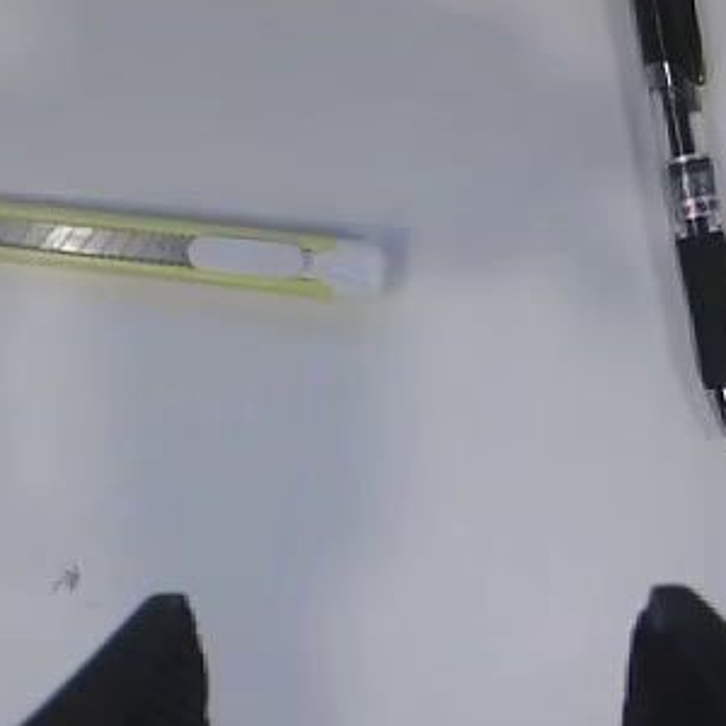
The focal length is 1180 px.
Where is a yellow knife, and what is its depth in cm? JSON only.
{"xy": [136, 248], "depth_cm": 29.6}
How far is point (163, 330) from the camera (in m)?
0.305
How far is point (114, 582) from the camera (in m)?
0.310
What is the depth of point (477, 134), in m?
0.298
